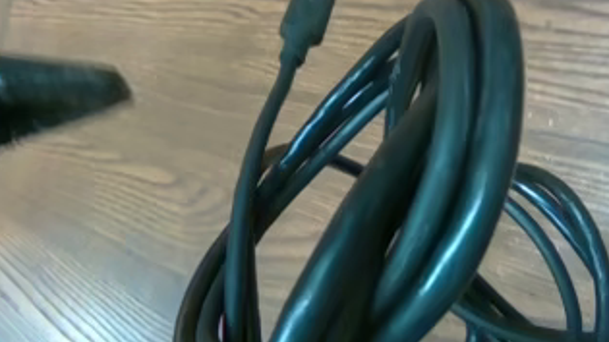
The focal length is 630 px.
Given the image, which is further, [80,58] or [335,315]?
[80,58]

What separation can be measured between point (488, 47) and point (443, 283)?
3.1 centimetres

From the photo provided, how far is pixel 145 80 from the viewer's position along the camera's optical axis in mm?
613

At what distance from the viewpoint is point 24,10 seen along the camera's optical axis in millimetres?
830

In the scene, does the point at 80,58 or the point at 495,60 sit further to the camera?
the point at 80,58

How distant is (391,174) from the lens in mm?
78

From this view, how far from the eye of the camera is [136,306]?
1.839ft

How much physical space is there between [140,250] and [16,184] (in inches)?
11.22

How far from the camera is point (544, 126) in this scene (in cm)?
35.4

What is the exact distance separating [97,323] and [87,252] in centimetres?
7.6

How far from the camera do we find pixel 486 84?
78 millimetres

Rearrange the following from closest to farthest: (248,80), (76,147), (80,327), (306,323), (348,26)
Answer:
(306,323), (348,26), (248,80), (80,327), (76,147)

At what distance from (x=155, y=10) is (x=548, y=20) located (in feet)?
1.285

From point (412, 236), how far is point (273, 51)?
44.2cm

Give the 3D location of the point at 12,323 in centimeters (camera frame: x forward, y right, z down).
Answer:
(70.9, -34.3, 17.9)

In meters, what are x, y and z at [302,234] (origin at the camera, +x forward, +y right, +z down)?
(0.449, -0.002, 0.046)

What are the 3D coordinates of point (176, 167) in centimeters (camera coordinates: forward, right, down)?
(55.7, -11.4, -0.3)

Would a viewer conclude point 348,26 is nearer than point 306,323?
No

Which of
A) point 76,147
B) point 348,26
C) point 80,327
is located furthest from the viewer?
point 76,147

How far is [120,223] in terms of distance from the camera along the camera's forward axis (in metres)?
0.599

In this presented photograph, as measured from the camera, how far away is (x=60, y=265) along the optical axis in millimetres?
659

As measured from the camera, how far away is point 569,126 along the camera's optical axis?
34.5 cm

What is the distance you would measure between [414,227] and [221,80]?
0.478 metres
